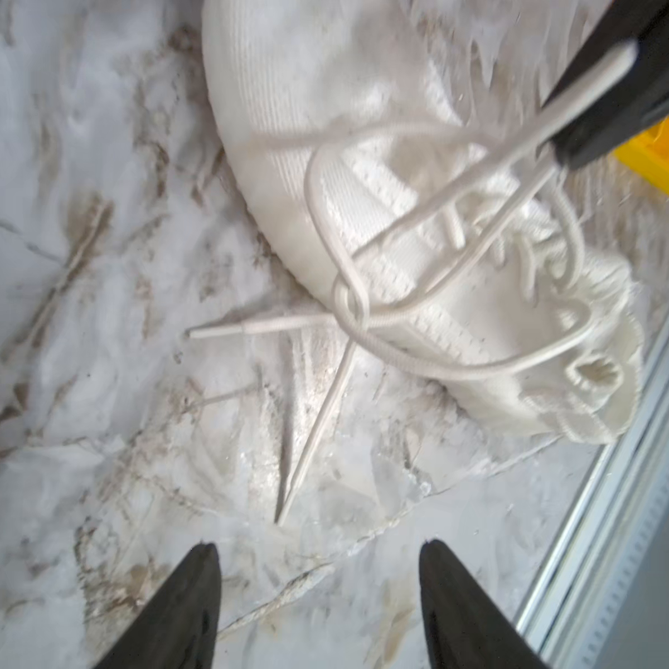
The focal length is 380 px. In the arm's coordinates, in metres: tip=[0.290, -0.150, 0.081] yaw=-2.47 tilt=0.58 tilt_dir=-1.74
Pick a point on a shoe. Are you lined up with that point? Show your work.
Shoe: at (458, 282)
Going straight down, the gripper lands at: (247, 461)
Error right in the image ≈ 0.071 m
Error up in the image ≈ 0.069 m
Image right, in the arm's axes = (cos(yaw), sin(yaw)) = (cos(-2.47), sin(-2.47)) = (-0.783, -0.622)
Image up, in the arm's axes = (-sin(yaw), cos(yaw)) = (0.622, -0.783)
Move = error right · image right + error up · image up = 0.071 · (-0.783, -0.622) + 0.069 · (0.622, -0.783) = (-0.013, -0.098) m
Target = tip + move = (0.290, -0.150) + (-0.013, -0.098) = (0.277, -0.248) m
Distance to move = √((-0.013)² + (-0.098)²) = 0.099 m
Lined up (within 0.02 m)? 0.099 ≥ 0.02, so no
